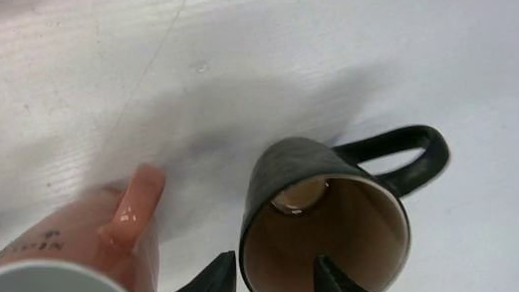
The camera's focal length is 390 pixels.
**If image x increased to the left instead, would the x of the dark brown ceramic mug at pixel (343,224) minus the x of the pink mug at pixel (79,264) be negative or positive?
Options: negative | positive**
negative

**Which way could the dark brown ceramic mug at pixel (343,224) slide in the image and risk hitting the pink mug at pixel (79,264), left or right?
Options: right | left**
left

